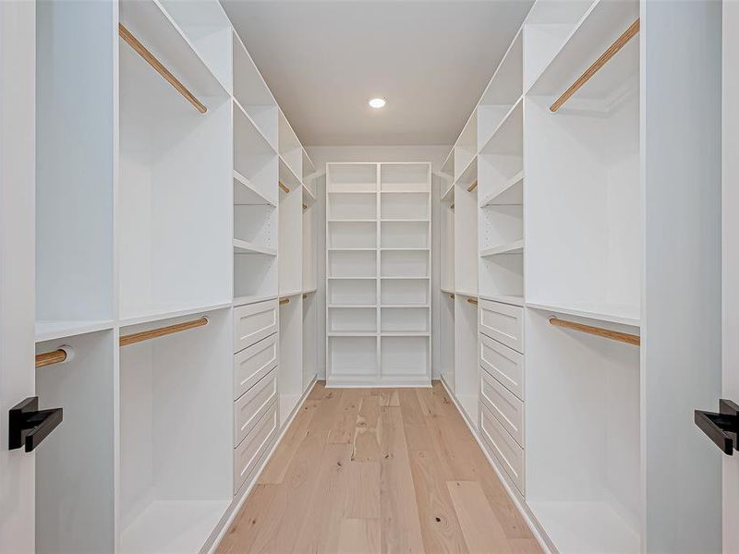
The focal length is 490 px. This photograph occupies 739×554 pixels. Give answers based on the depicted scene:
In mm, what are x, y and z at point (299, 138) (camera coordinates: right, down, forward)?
(-690, -1379, 4842)

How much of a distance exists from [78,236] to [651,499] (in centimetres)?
163

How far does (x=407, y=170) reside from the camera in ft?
16.1

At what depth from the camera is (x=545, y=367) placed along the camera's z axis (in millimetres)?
2110

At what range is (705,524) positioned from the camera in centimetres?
125

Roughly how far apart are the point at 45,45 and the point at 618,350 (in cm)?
222

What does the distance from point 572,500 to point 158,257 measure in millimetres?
2074

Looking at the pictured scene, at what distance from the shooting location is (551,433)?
2.10 meters

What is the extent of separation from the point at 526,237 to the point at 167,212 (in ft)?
5.14

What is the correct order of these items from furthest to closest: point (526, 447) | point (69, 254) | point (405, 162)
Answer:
1. point (405, 162)
2. point (526, 447)
3. point (69, 254)

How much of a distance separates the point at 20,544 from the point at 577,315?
5.12 feet

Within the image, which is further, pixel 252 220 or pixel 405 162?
pixel 405 162

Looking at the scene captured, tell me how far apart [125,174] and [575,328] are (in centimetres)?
184

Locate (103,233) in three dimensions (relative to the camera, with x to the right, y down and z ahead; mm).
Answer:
(-671, -111, 1242)

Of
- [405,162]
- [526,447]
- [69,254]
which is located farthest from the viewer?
[405,162]

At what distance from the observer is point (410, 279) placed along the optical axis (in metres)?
4.70

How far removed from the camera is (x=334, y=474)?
8.33 feet

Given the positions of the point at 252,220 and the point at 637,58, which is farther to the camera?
the point at 252,220

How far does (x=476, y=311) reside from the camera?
403cm

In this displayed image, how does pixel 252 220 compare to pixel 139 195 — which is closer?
pixel 139 195

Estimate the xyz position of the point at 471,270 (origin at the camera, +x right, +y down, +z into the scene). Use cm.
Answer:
(85, -6, 403)

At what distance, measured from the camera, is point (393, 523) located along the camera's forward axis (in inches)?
79.5

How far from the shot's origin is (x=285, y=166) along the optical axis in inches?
129
